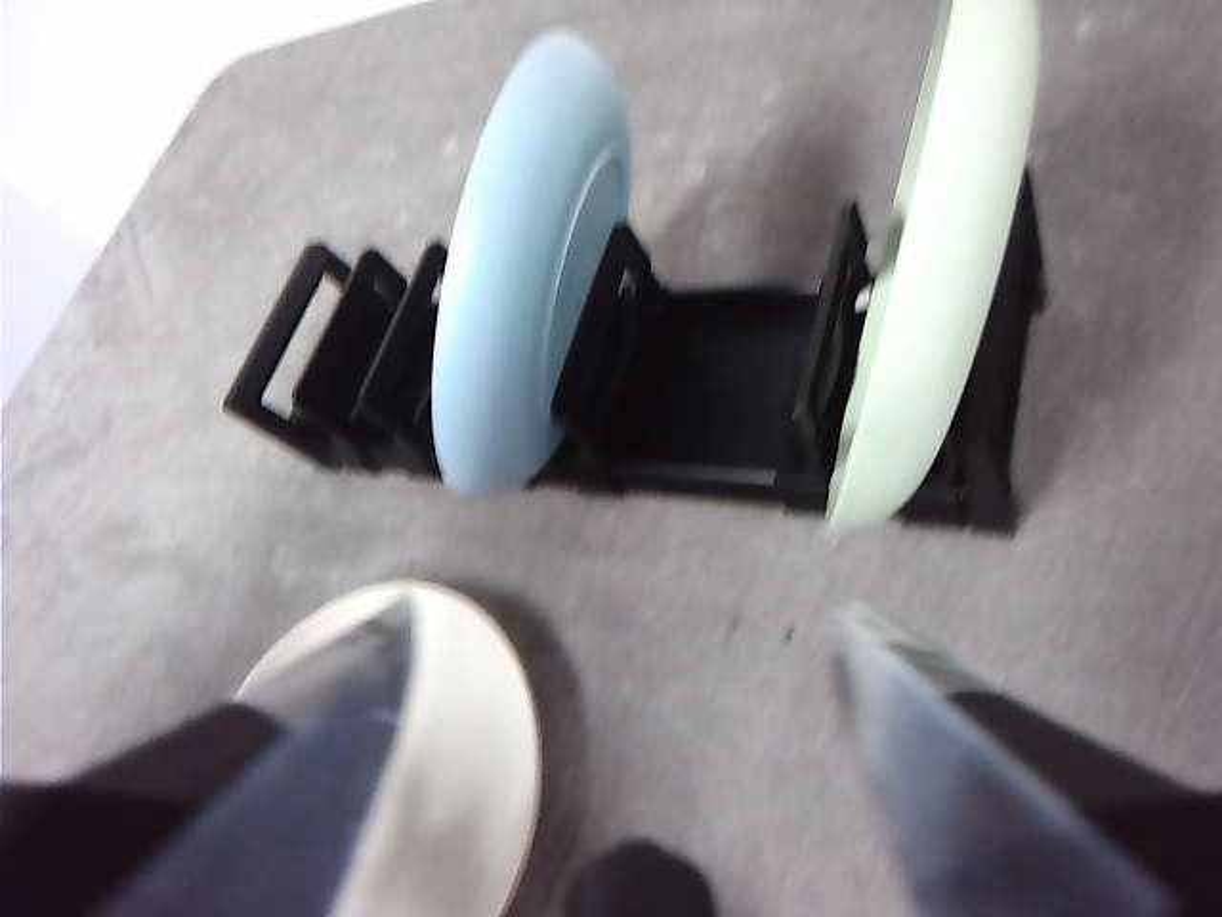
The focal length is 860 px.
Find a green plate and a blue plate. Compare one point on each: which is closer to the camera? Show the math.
Green plate: at (936, 251), depth: about 20.8 cm
Blue plate: at (526, 268), depth: about 29.0 cm
Depths: 20.8 < 29.0
Closer: green plate
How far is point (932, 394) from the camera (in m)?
0.234
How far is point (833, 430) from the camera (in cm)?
35.0
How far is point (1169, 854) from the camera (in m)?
0.065
